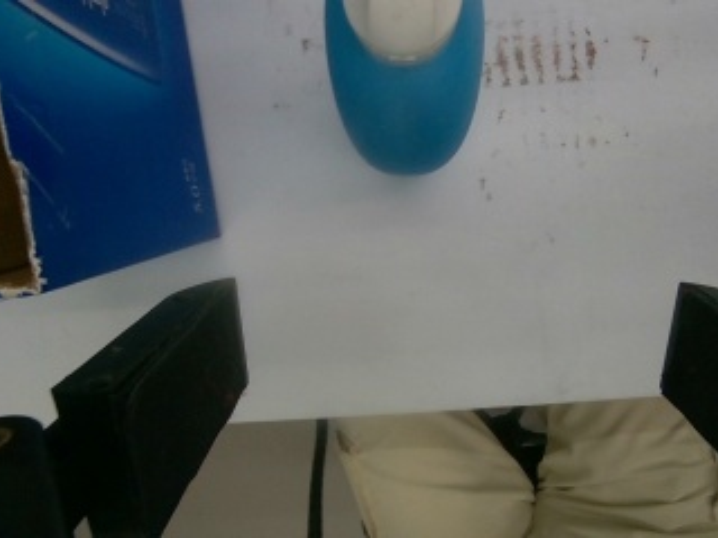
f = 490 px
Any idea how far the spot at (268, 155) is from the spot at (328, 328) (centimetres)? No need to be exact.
13 cm.
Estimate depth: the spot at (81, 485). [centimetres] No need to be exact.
7 cm.
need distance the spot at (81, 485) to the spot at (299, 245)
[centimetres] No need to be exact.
28 cm.
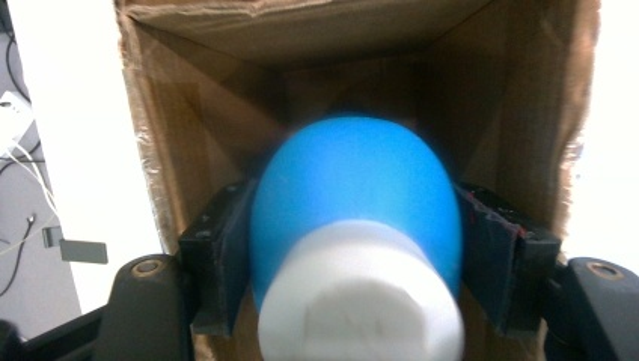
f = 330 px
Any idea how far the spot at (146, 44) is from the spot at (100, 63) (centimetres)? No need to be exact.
24 cm.
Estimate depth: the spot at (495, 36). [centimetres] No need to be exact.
10 cm.
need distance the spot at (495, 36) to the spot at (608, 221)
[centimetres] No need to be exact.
22 cm.
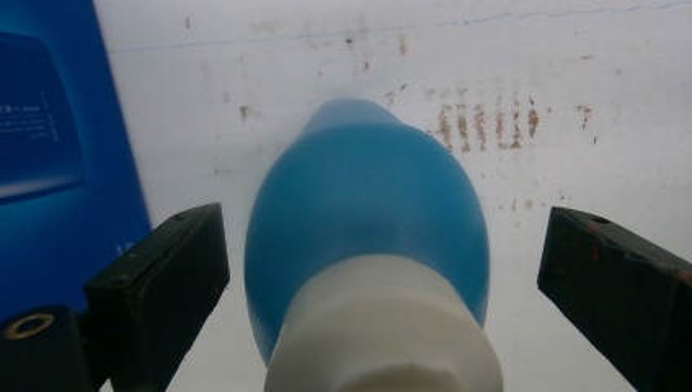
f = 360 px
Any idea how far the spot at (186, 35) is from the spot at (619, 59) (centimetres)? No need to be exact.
26 cm.
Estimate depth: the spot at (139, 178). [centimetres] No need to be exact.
23 cm.
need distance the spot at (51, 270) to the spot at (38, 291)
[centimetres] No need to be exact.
1 cm.
